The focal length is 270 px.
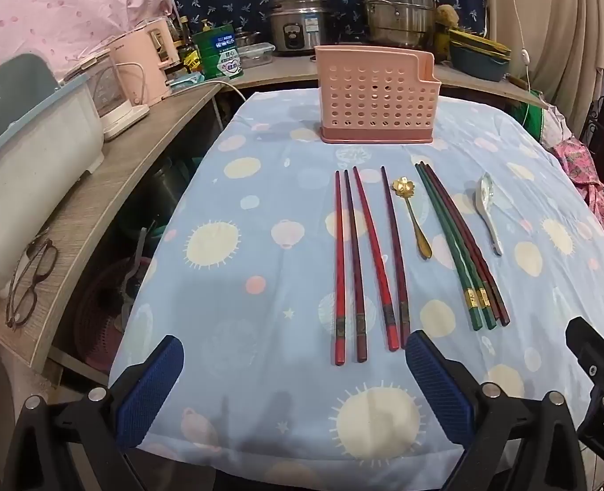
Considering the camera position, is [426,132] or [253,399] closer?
[253,399]

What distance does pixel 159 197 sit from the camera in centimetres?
60.1

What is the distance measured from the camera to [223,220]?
0.998 ft

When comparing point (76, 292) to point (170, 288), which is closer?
point (170, 288)

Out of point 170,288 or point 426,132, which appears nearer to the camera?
point 170,288

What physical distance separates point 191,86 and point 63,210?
1.538 ft

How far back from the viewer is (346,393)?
177 mm

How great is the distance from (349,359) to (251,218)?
18.5 centimetres

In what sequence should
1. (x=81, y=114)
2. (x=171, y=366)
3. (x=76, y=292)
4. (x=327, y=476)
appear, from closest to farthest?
(x=171, y=366) < (x=327, y=476) < (x=81, y=114) < (x=76, y=292)

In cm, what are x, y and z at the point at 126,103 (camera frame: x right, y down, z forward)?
(-42.9, -35.7, 50.3)

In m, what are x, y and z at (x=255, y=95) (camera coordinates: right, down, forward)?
(-0.116, -0.391, 0.623)

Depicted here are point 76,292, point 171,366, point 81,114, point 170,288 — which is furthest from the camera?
point 76,292

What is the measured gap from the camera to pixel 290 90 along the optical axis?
57.9cm

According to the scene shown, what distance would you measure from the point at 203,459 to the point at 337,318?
16.5 centimetres

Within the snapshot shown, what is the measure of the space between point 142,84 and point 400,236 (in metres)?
0.719

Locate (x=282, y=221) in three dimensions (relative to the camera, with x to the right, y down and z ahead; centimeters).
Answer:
(-2.1, -2.6, 29.3)

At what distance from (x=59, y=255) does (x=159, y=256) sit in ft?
0.491

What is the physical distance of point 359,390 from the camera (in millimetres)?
177

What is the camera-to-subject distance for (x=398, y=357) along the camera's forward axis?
0.624 ft

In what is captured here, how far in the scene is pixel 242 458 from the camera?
0.156 metres

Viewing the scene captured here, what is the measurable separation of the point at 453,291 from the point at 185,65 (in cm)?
103.9

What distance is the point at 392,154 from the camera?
0.363 metres

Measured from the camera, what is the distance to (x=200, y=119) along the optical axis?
702mm
